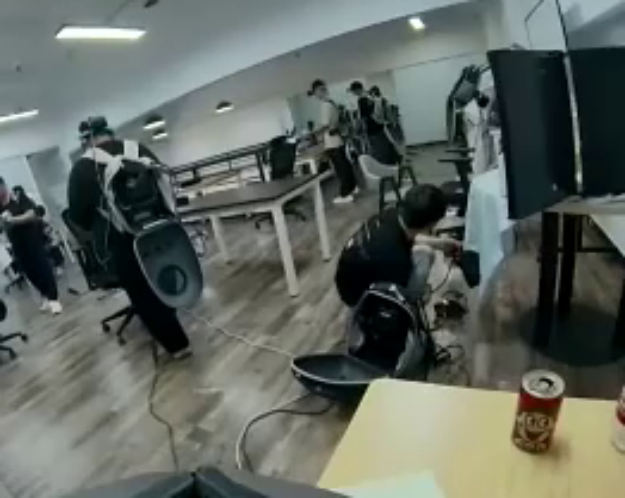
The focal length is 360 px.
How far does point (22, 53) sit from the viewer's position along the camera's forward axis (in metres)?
3.92

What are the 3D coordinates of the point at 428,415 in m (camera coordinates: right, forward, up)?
(0.171, 0.488, -0.227)

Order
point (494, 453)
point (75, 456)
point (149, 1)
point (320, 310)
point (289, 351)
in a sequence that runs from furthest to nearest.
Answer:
point (149, 1), point (320, 310), point (289, 351), point (75, 456), point (494, 453)

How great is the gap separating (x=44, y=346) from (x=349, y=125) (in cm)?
454.1

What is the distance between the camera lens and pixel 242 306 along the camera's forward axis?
102.72 inches

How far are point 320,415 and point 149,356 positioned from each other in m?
1.29

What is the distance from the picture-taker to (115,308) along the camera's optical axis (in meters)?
2.99

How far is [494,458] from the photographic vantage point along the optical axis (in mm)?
402

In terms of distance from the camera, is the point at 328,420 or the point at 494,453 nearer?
the point at 494,453

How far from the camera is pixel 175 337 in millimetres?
2048

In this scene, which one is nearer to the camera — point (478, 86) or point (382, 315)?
point (382, 315)

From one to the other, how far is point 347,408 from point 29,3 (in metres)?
5.11

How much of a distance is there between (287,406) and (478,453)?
1.24 meters

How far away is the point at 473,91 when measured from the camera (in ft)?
11.65

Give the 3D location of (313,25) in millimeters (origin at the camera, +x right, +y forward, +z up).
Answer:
(140, 4255, 2763)

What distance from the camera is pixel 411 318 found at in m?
1.59

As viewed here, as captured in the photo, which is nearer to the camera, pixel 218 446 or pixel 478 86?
pixel 218 446

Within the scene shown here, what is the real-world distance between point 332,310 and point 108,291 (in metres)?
2.63

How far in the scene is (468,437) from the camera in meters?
0.44

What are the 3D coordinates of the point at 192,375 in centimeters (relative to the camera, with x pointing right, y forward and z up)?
(-64.9, 184.7, -70.9)

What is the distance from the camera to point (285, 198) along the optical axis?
8.050 ft

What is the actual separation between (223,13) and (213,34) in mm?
330

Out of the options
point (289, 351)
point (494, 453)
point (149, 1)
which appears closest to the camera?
point (494, 453)
